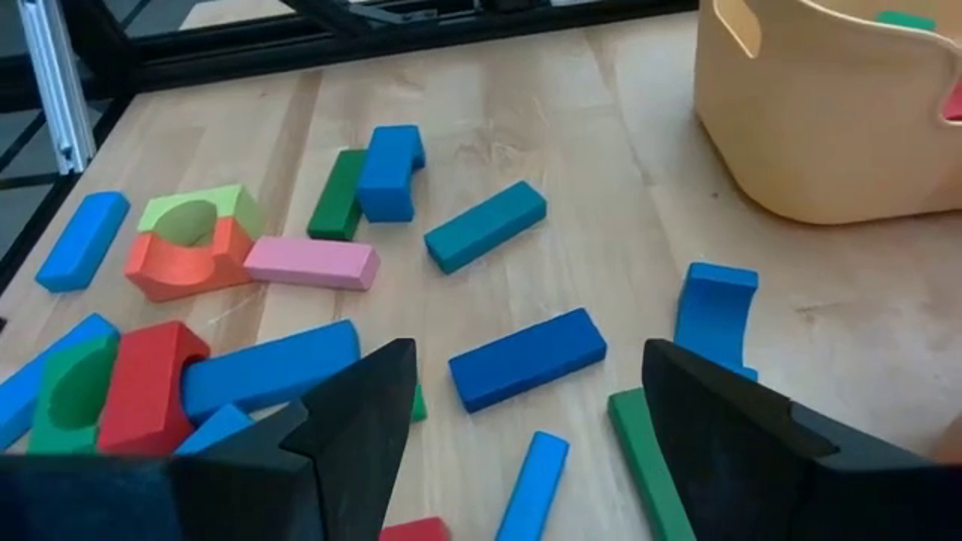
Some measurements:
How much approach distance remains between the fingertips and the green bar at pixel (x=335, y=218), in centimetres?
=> Approx. 19.1 centimetres.
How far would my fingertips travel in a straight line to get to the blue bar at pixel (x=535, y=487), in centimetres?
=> Approx. 9.8 centimetres.
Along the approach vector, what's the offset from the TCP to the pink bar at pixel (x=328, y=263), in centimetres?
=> Approx. 16.3 centimetres.
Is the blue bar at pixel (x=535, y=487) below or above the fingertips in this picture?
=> Below.
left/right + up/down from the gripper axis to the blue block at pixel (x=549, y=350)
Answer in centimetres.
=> 1.9 centimetres to the right / 6.0 centimetres down.
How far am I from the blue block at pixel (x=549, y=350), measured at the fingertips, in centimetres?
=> Approx. 12.2 centimetres.
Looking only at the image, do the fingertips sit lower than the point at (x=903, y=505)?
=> No.
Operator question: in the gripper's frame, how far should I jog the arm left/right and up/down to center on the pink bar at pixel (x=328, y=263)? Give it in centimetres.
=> 10.0 centimetres to the left / 3.8 centimetres down.
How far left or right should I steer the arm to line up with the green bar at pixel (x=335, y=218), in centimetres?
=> 10.1 centimetres to the left.
